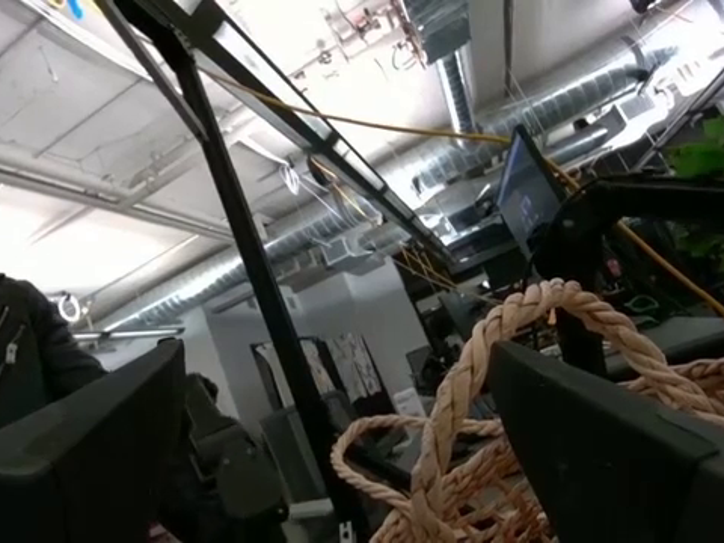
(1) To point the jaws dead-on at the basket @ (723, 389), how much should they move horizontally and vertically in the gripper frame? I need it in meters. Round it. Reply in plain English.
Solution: It's 0.23 metres to the right and 0.10 metres down in the gripper's frame.
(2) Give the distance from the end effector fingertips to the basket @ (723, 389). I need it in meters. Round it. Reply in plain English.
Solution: Something like 0.29 metres.
